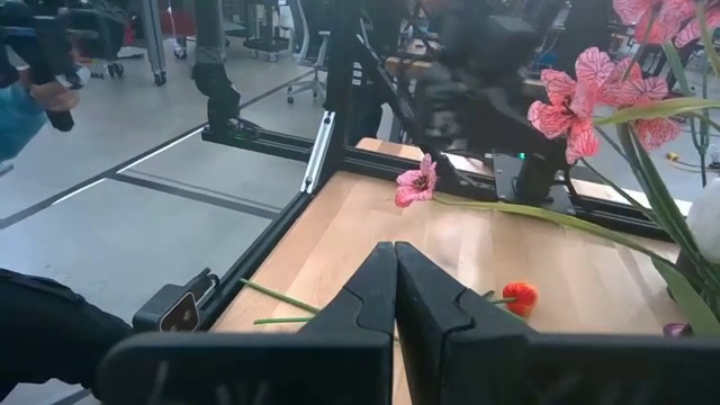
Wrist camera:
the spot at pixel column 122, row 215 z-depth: 1.77 m
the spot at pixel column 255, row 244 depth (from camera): 0.46 m
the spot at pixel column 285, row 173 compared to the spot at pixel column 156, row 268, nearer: the spot at pixel column 156, row 268
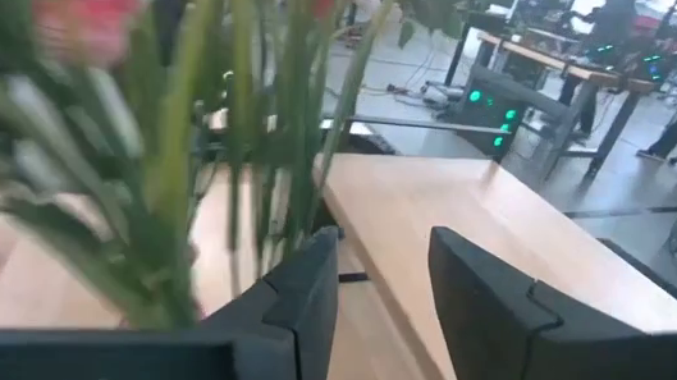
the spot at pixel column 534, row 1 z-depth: 3.47 m
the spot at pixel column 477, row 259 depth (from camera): 0.09 m
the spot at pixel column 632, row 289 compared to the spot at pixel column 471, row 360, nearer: the spot at pixel column 471, row 360
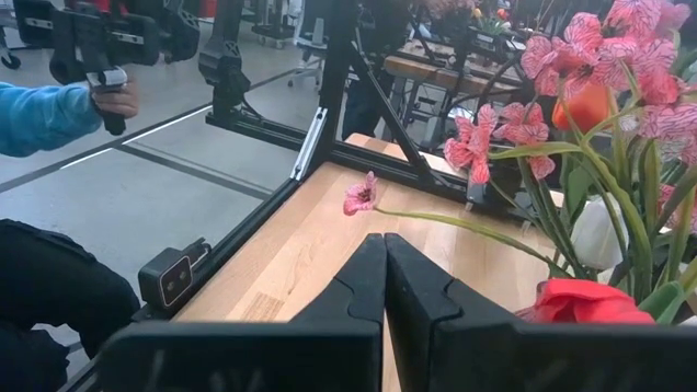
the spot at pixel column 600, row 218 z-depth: 0.21 m
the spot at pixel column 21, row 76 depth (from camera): 2.56 m
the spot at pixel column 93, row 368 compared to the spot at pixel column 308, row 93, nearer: the spot at pixel column 93, row 368
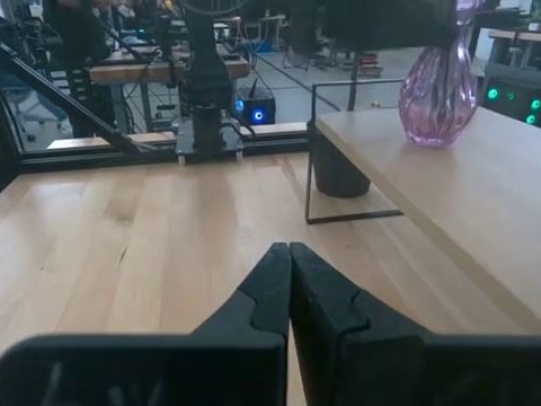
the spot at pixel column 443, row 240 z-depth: 0.21 m
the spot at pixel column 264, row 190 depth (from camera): 0.57 m
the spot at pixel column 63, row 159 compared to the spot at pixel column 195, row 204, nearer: the spot at pixel column 195, row 204
